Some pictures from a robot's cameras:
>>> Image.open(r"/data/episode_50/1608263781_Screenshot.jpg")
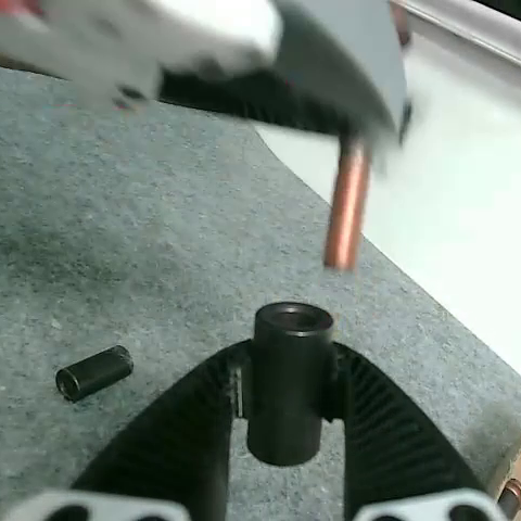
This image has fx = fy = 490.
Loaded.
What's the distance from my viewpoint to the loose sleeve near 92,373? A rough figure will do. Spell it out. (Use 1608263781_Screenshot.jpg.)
Twenty-five centimetres

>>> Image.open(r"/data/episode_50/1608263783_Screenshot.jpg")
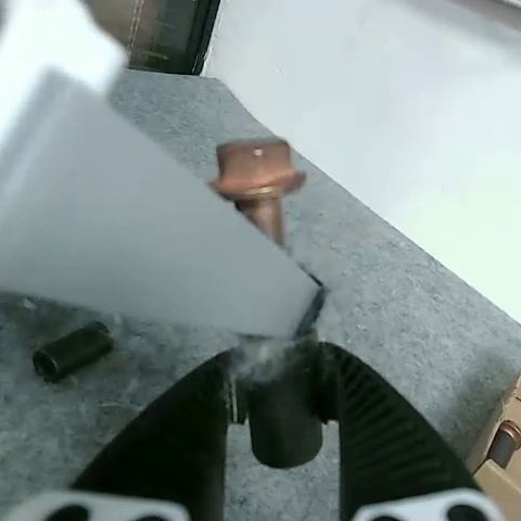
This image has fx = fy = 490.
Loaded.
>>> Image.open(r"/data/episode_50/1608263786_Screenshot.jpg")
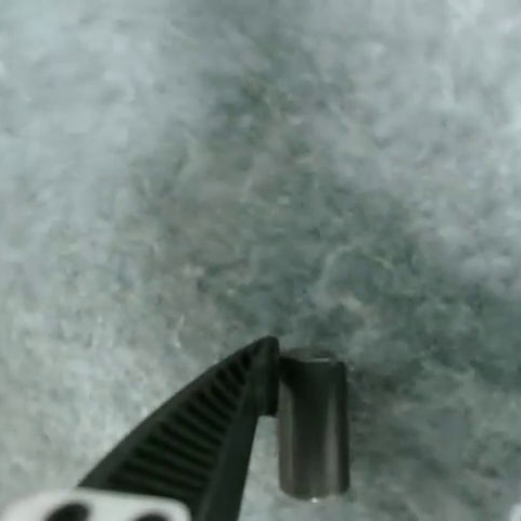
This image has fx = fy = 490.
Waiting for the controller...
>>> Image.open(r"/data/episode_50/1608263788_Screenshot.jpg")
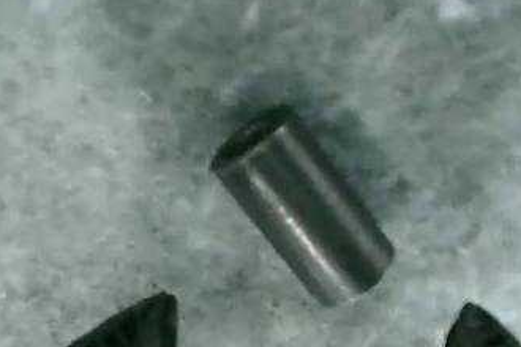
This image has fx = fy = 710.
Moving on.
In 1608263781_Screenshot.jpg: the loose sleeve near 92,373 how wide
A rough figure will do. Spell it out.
Two centimetres

